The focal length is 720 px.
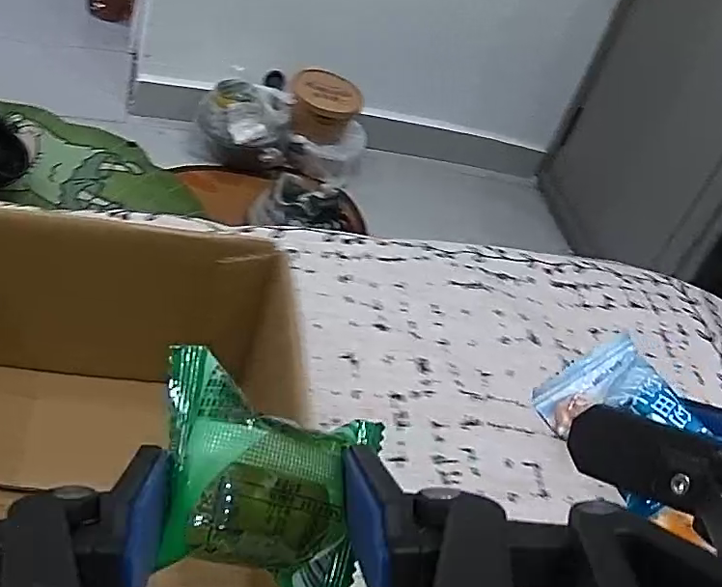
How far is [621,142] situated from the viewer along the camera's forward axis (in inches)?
53.70

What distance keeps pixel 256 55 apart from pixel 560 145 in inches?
27.68

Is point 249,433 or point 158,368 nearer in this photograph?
point 249,433

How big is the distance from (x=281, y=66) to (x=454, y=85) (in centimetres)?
36.2

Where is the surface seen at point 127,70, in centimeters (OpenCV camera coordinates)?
(-48.8, -47.9, 143.1)

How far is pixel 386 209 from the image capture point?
137.3 cm

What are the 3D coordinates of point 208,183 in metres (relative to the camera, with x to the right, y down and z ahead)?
(-0.264, -0.191, 1.224)

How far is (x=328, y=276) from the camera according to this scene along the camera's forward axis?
441 mm

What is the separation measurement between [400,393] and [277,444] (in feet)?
0.829

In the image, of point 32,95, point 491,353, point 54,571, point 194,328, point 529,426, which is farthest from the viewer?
point 32,95

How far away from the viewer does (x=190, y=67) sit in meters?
1.325

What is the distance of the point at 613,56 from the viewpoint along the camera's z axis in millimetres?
1390

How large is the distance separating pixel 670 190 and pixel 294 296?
3.719ft

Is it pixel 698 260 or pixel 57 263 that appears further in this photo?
pixel 698 260

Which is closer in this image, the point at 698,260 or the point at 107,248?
the point at 107,248

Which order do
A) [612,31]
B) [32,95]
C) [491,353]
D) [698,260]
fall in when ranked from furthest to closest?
[612,31] > [32,95] > [698,260] > [491,353]

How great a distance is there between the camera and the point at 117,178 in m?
1.170

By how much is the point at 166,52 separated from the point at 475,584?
4.493ft

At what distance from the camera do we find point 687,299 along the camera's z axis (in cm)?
53.1

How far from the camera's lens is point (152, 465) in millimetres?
122

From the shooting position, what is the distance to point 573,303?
0.494m

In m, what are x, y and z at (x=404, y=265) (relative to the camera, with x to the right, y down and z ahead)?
(0.029, -0.018, 0.469)

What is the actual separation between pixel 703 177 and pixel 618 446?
3.751ft
